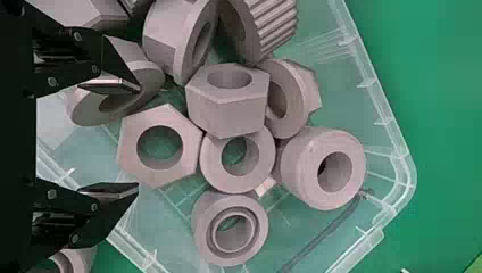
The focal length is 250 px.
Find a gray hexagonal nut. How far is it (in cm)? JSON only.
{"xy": [233, 105], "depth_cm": 23.9}
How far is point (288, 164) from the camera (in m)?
0.303
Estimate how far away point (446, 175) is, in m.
0.506
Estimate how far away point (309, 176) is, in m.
0.278
